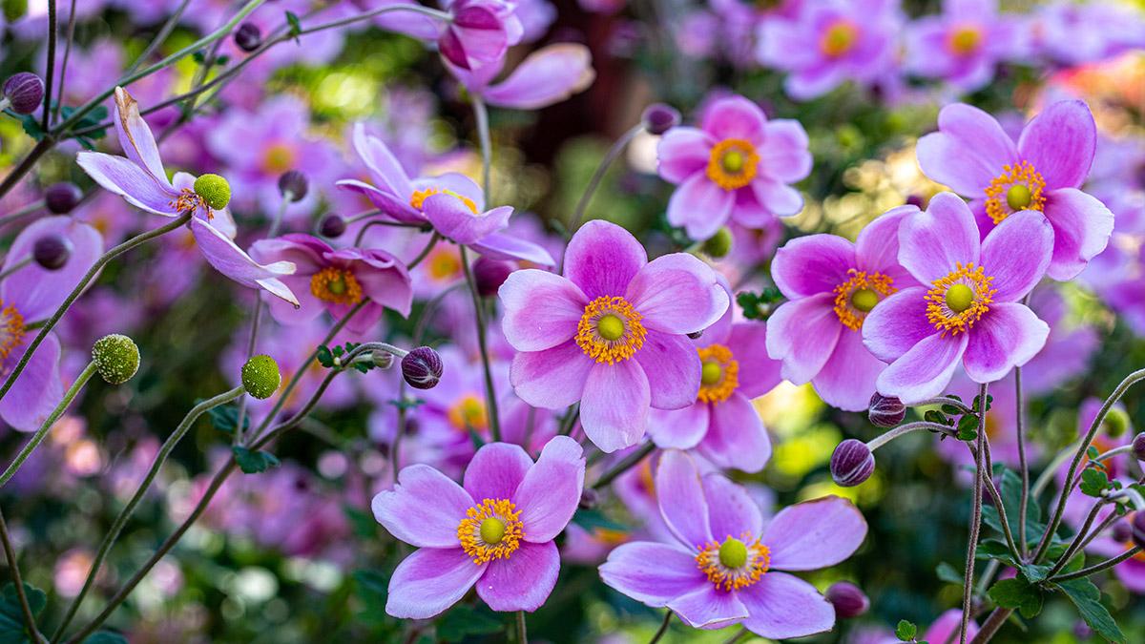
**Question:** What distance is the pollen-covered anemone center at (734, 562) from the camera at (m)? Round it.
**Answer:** Looks like 0.40 metres.

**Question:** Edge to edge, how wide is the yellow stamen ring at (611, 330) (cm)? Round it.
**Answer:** The yellow stamen ring at (611, 330): about 2 centimetres.

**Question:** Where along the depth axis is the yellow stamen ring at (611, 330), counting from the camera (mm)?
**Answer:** It's roughly 394 millimetres from the lens.

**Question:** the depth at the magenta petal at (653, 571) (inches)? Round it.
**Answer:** 16 inches.

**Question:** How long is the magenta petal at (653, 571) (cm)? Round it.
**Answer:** Around 3 centimetres long.

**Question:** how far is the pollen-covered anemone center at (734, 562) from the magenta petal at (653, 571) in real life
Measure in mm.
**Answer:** The distance is about 21 millimetres.

